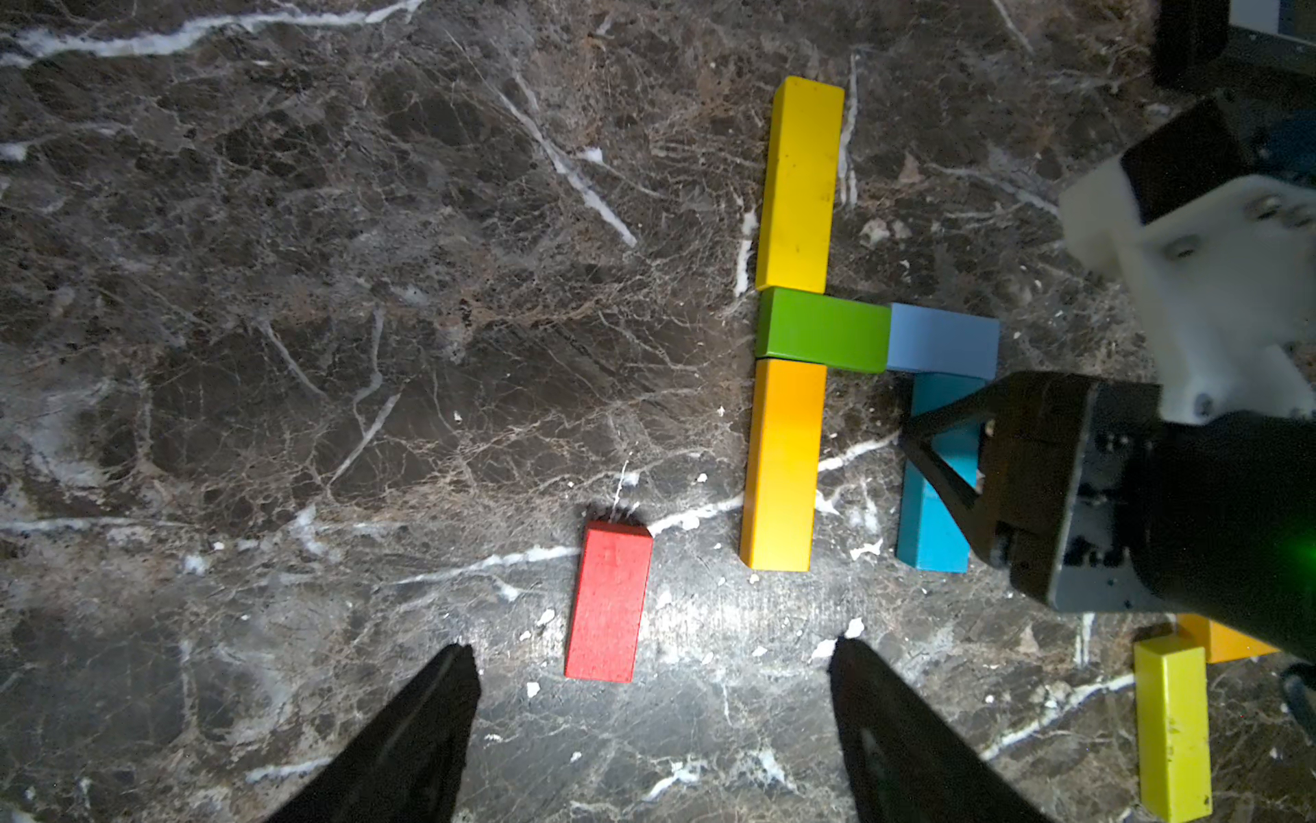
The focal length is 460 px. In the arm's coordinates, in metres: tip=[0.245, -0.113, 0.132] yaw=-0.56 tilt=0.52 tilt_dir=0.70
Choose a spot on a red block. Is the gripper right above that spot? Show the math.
Red block: at (610, 601)
Spot straight below the gripper: (604, 529)
Gap right in the image ≈ 0.003 m
Gap up in the image ≈ -0.029 m
Image right, in the arm's axes = (cos(yaw), sin(yaw)) = (cos(-0.56), sin(-0.56)) = (0.847, -0.531)
Image up, in the arm's axes = (-sin(yaw), cos(yaw)) = (0.531, 0.847)
Move = gap right · image right + gap up · image up = 0.003 · (0.847, -0.531) + (-0.029) · (0.531, 0.847) = (-0.013, -0.026) m
New position = tip + move = (0.245, -0.113) + (-0.013, -0.026) = (0.232, -0.139) m
Length of the move = √((-0.013)² + (-0.026)²) = 0.029 m
Lined up (within 0.02 m)? 0.029 ≥ 0.02, so no
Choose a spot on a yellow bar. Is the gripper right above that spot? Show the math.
Yellow bar: at (802, 186)
Spot straight below the gripper: (604, 529)
Gap right in the image ≈ 0.091 m
Gap up in the image ≈ 0.144 m
Image right, in the arm's axes = (cos(yaw), sin(yaw)) = (cos(-0.56), sin(-0.56)) = (0.847, -0.531)
Image up, in the arm's axes = (-sin(yaw), cos(yaw)) = (0.531, 0.847)
Move = gap right · image right + gap up · image up = 0.091 · (0.847, -0.531) + 0.144 · (0.531, 0.847) = (0.154, 0.074) m
New position = tip + move = (0.245, -0.113) + (0.154, 0.074) = (0.399, -0.039) m
Length of the move = √(0.154² + 0.074²) = 0.171 m
Lined up (within 0.02 m)? 0.171 ≥ 0.02, so no
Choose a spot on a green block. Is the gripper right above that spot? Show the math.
Green block: at (818, 332)
Spot straight below the gripper: (604, 529)
Gap right in the image ≈ 0.099 m
Gap up in the image ≈ 0.082 m
Image right, in the arm's axes = (cos(yaw), sin(yaw)) = (cos(-0.56), sin(-0.56)) = (0.847, -0.531)
Image up, in the arm's axes = (-sin(yaw), cos(yaw)) = (0.531, 0.847)
Move = gap right · image right + gap up · image up = 0.099 · (0.847, -0.531) + 0.082 · (0.531, 0.847) = (0.127, 0.017) m
New position = tip + move = (0.245, -0.113) + (0.127, 0.017) = (0.372, -0.096) m
Length of the move = √(0.127² + 0.017²) = 0.128 m
Lined up (within 0.02 m)? 0.128 ≥ 0.02, so no
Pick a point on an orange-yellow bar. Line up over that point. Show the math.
Orange-yellow bar: at (784, 462)
Spot straight below the gripper: (604, 529)
Gap right in the image ≈ 0.083 m
Gap up in the image ≈ 0.025 m
Image right, in the arm's axes = (cos(yaw), sin(yaw)) = (cos(-0.56), sin(-0.56)) = (0.847, -0.531)
Image up, in the arm's axes = (-sin(yaw), cos(yaw)) = (0.531, 0.847)
Move = gap right · image right + gap up · image up = 0.083 · (0.847, -0.531) + 0.025 · (0.531, 0.847) = (0.084, -0.023) m
New position = tip + move = (0.245, -0.113) + (0.084, -0.023) = (0.329, -0.136) m
Length of the move = √(0.084² + (-0.023)²) = 0.087 m
Lined up before the move (within 0.02 m)? 0.087 ≥ 0.02, so no
